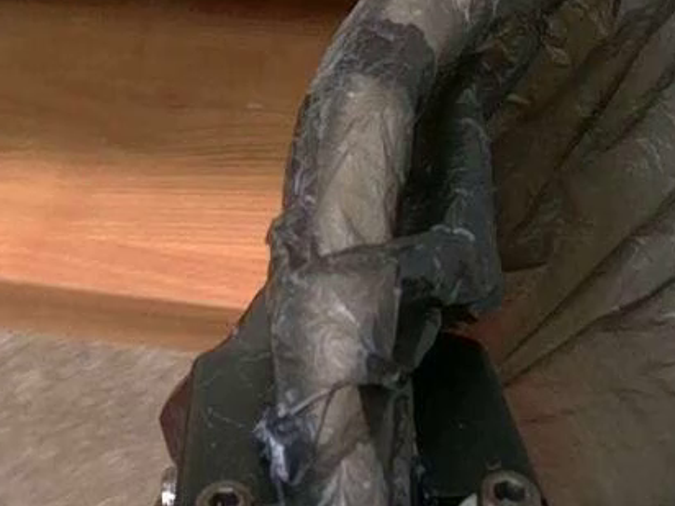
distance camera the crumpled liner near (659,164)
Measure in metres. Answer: The crumpled liner near (659,164) sits about 0.194 m away.
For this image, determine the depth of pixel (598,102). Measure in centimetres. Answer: Approximately 18.4 cm.
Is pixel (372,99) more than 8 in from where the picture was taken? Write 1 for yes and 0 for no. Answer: 0
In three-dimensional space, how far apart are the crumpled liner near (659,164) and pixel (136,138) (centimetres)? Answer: It comes to 35.9 cm.
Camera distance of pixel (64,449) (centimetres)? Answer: About 46.9 cm from the camera.
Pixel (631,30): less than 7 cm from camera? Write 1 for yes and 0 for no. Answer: 0
